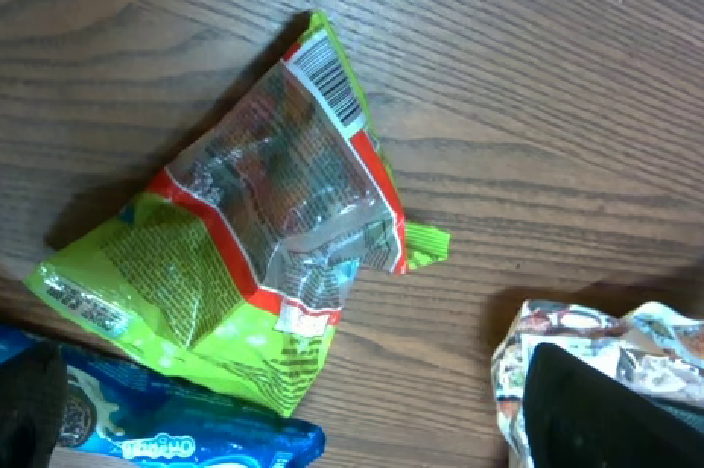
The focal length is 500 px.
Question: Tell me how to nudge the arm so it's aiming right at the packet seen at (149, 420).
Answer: 0.063m to the left and 0.118m down

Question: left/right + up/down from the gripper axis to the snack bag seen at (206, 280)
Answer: 0.033m to the left and 0.048m down

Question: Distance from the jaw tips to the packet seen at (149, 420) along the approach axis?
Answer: 0.085m

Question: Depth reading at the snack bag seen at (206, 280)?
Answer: 0.203m

